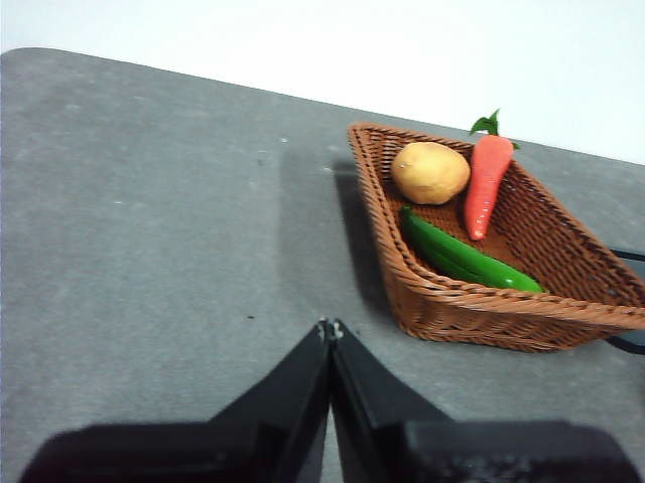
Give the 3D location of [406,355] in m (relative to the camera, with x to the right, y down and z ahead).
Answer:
(0.051, 0.076, 0.306)

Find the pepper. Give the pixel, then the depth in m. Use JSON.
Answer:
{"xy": [469, 260], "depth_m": 0.351}

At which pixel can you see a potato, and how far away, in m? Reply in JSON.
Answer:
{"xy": [430, 171], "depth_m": 0.443}

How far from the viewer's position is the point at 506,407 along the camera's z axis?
0.288m

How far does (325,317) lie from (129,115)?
36.3 cm

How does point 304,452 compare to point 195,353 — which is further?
point 195,353

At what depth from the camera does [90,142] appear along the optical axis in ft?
1.465

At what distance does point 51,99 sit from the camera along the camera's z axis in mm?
511

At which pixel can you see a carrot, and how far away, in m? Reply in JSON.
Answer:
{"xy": [486, 181], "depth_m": 0.465}

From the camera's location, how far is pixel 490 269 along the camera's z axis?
0.339 meters

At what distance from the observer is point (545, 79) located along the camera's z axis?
0.782 m

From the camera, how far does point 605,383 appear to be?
328 mm

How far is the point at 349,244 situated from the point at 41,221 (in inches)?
9.32

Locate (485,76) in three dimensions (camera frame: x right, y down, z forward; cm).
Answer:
(25.8, -27.6, 76.7)

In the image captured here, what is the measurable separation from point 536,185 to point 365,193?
0.201 m

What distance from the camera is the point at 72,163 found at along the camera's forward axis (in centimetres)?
40.6

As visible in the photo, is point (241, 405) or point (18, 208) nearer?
point (241, 405)

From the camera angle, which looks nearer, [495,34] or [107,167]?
[107,167]

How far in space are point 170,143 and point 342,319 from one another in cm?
29.2

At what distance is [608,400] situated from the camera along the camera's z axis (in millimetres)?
314
